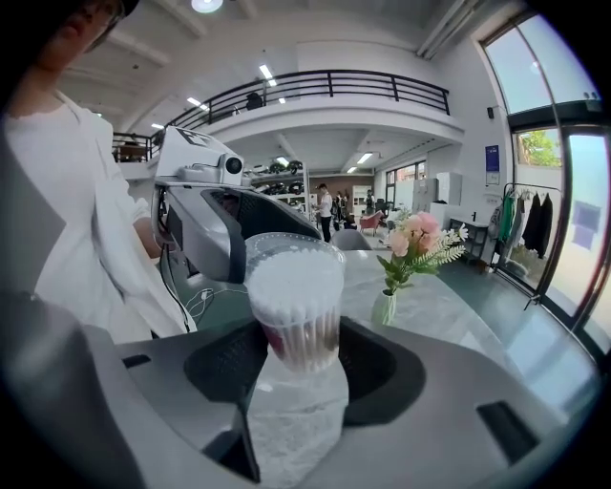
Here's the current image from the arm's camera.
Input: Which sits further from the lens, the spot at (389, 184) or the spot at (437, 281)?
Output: Probably the spot at (389, 184).
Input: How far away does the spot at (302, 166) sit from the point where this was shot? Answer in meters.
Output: Roughly 2.44 metres from the viewpoint.
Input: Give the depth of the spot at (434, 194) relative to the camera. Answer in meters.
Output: 2.43 metres, roughly.
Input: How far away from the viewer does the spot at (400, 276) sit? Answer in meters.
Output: Its depth is about 0.26 metres.
